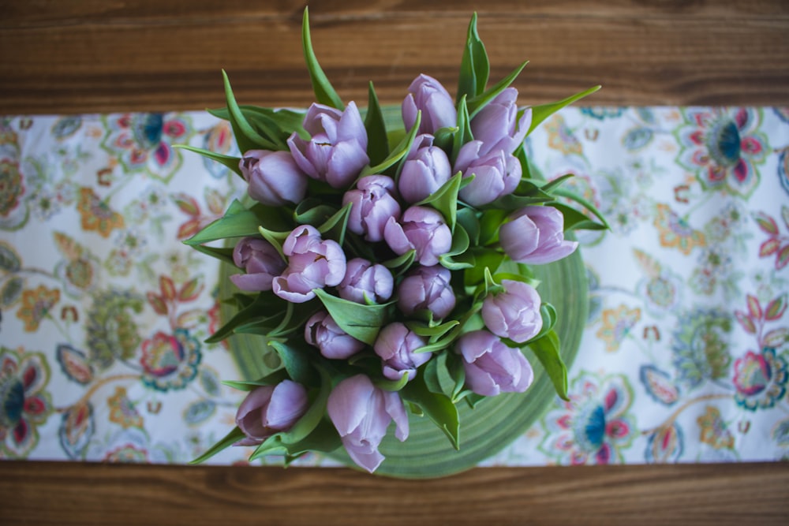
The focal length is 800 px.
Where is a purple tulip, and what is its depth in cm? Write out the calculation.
Location: (365, 418)
Opposite edges: (351, 376), (380, 464)
Apparent size = √((380 − 351)² + (464 − 376)²) = 93 px
True size ≈ 6.1 cm
Distance from the camera = focal length × true size ÷ apparent size = 800 × 6.1 ÷ 93 = 52.5 cm
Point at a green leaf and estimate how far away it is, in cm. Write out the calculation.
Location: (317, 71)
Opposite edges: (304, 8), (333, 107)
Apparent size = √((333 − 304)² + (107 − 8)²) = 103 px
True size ≈ 7.4 cm
Distance from the camera = focal length × true size ÷ apparent size = 800 × 7.4 ÷ 103 = 57.5 cm
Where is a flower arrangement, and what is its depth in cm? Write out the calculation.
Location: (387, 259)
Opposite edges: (286, 460), (476, 19)
Apparent size = √((476 − 286)² + (460 − 19)²) = 480 px
True size ≈ 32.2 cm
Distance from the camera = focal length × true size ÷ apparent size = 800 × 32.2 ÷ 480 = 53.7 cm
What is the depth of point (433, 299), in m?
0.531
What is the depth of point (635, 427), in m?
0.837
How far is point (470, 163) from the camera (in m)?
0.534
